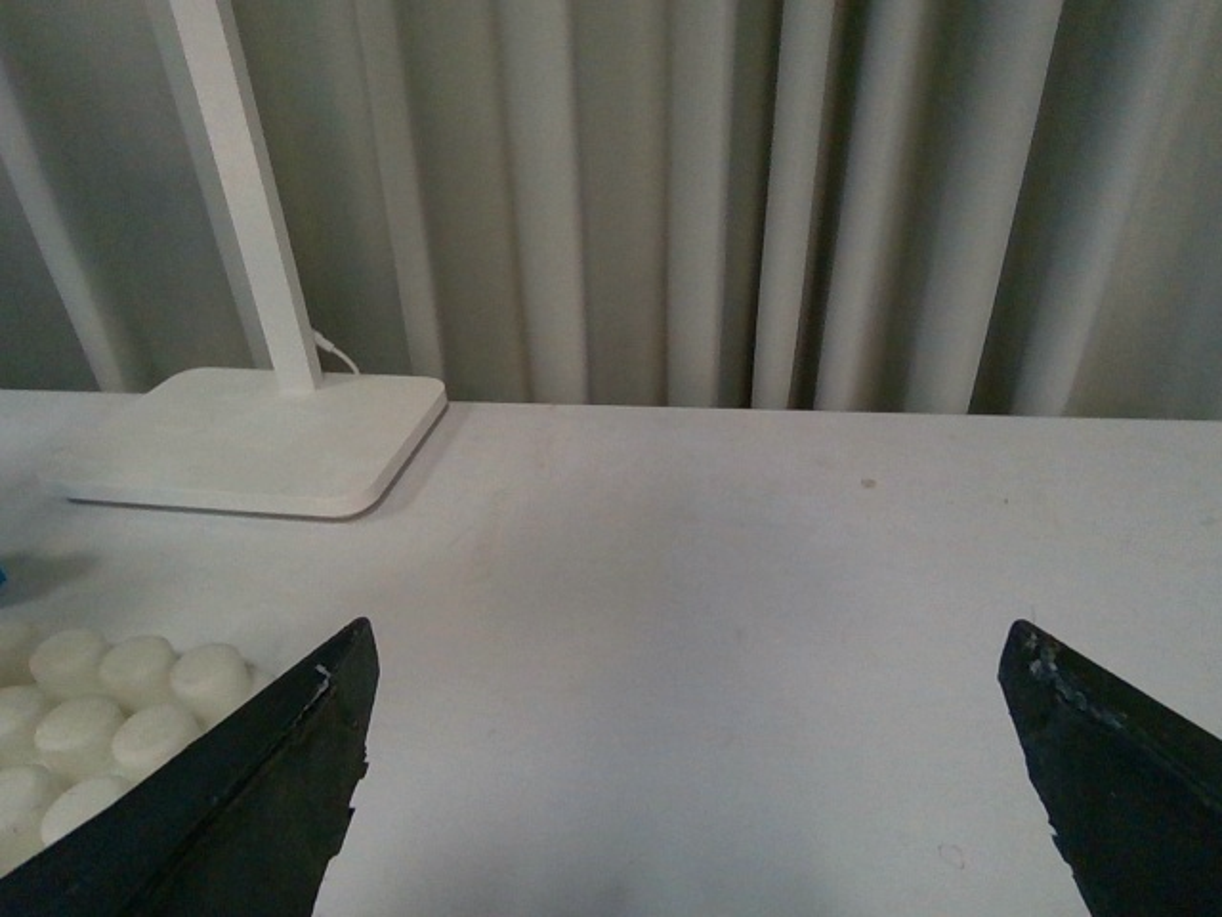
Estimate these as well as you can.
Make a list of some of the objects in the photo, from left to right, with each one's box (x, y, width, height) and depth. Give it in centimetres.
- gray curtain: [0, 0, 1222, 418], 47.4 cm
- white desk lamp: [42, 0, 405, 518], 48.5 cm

